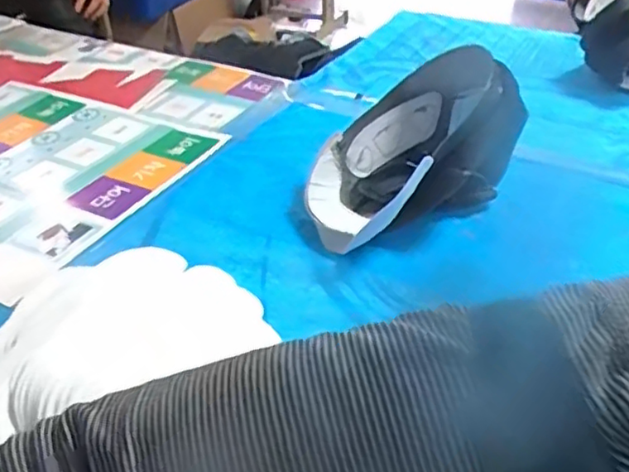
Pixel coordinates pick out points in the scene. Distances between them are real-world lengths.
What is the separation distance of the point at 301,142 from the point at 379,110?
5.85 inches

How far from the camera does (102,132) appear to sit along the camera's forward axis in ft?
3.122

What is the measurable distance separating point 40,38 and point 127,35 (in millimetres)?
1671

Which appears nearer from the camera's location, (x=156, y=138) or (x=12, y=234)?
(x=12, y=234)

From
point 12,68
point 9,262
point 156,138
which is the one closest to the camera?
point 9,262

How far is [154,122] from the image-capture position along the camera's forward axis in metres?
0.995

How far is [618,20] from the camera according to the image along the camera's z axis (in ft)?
3.327

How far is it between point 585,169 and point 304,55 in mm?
882

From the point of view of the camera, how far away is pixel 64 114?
101.7 centimetres

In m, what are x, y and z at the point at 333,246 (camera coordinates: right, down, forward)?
(0.022, 0.012, 0.716)

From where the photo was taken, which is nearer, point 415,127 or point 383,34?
point 415,127

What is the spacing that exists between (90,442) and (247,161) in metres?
0.682

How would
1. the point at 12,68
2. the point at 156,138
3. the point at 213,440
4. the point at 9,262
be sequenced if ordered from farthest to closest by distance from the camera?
the point at 12,68, the point at 156,138, the point at 9,262, the point at 213,440

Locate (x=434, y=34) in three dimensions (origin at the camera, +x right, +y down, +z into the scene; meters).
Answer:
(0.246, -0.414, 1.317)

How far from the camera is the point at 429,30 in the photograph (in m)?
1.328

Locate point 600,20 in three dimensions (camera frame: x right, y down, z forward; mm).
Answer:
(463, -349, 1038)

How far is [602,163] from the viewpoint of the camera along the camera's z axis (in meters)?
0.886

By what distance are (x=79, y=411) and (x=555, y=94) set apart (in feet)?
3.283

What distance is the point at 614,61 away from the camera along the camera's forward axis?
102.1cm

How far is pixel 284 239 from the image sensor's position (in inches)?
29.23

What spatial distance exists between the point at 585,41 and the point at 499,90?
46.1cm

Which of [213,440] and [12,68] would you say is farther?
[12,68]

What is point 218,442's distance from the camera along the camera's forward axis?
23.3 centimetres
